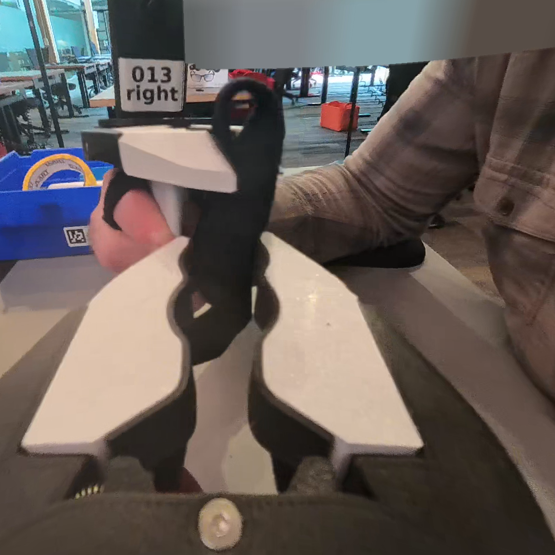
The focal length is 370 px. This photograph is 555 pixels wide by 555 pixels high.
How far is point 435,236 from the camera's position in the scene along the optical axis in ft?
7.486

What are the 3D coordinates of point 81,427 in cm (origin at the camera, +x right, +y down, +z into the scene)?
(-3.5, 2.6, 6.1)

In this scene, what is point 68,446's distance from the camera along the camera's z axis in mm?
58

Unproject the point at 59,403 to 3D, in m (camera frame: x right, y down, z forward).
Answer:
(-0.041, 0.024, 0.064)

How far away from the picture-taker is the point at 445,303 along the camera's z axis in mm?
430

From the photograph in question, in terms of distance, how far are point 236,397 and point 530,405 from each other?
229 mm

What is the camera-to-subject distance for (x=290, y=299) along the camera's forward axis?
9.6 centimetres

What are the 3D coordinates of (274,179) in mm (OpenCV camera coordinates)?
(-2, -29, 107)

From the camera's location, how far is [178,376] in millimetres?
72

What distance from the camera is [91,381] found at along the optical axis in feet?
0.225

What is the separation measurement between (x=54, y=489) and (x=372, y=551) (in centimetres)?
4.6

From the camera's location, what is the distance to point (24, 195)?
15.99 inches

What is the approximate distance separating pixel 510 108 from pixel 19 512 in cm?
35.6

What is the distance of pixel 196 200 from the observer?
0.473ft

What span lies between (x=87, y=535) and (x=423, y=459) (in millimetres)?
52

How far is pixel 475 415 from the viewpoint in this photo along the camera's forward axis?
74 mm

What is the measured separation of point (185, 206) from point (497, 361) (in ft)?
1.083
